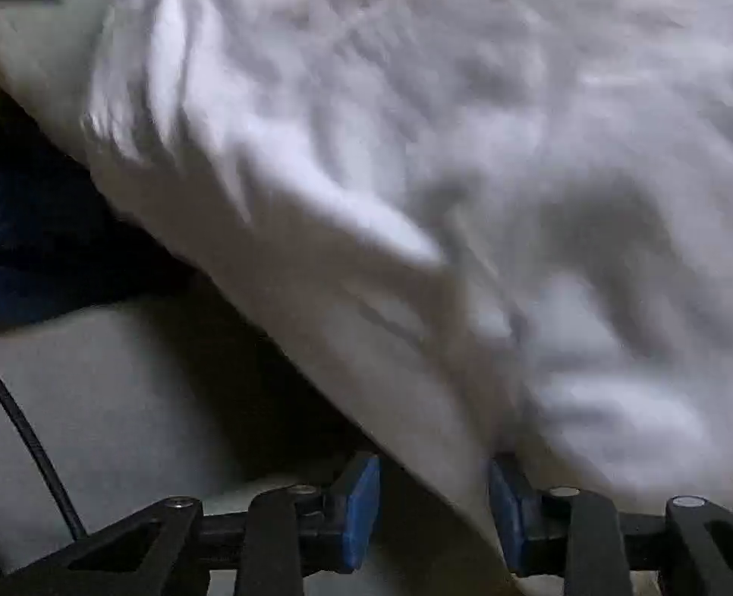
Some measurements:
camera to the point at <483, 139> distance pls
Tell me briefly.
Answer: That's 6.7 inches.
camera to the point at <451, 415> distance pls
Tell me briefly.
Answer: That's 7.2 inches.
camera to the point at <259, 559> distance pls
Tell me briefly.
Answer: That's 2.9 inches.
camera to the point at <412, 153> distance pls
Tell me briefly.
Answer: That's 7.4 inches.
camera to the point at <473, 17> distance pls
Tell me briefly.
Answer: That's 7.0 inches.
camera to the point at <650, 311> distance pls
Tell me briefly.
Answer: That's 5.5 inches.
Next, the distance between the point at <243, 216> and the point at <259, 559>. Tell me briefly.
Answer: It's about 7.2 inches.
Less than 4 inches between the lens and the point at <243, 216>? True or false?
Answer: False.
